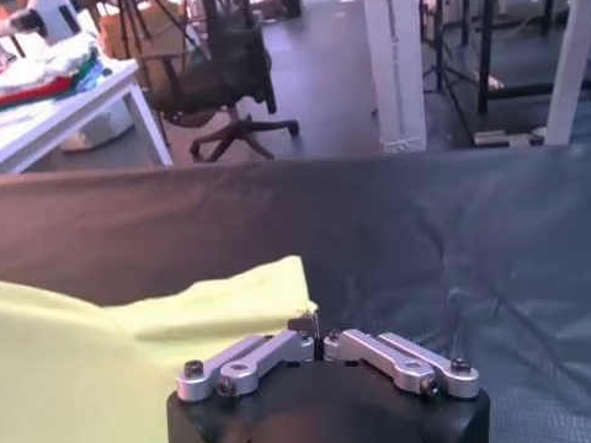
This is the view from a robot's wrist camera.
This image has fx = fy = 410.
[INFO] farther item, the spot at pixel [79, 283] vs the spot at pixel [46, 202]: The spot at pixel [46, 202]
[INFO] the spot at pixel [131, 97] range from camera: 111.3 cm
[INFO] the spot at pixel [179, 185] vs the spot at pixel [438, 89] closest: The spot at pixel [179, 185]
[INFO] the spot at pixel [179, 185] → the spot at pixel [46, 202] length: 19.3 cm
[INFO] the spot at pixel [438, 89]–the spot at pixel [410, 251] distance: 205.8 cm
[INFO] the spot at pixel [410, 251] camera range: 31.7 cm
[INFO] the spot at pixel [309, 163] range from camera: 44.9 cm
